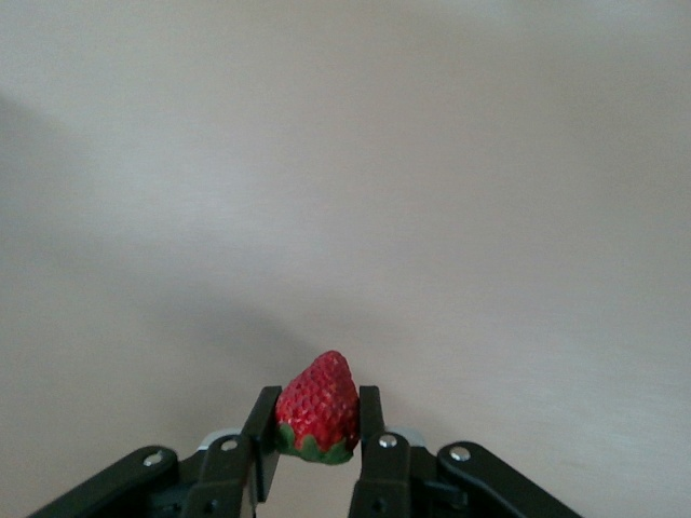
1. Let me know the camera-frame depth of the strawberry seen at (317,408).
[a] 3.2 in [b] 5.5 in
b
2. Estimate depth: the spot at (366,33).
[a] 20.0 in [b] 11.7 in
b
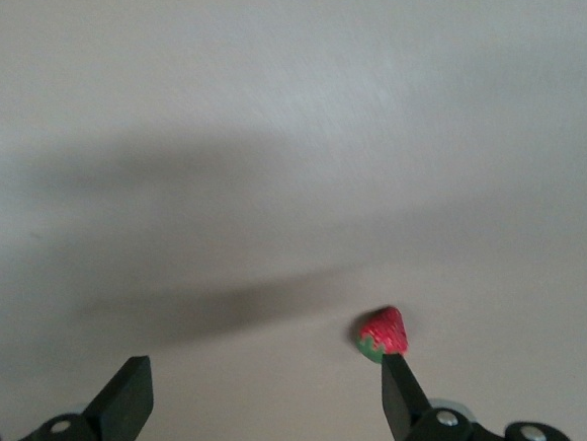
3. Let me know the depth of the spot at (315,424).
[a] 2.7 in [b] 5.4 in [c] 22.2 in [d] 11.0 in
d
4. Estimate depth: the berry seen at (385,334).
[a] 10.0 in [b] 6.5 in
a
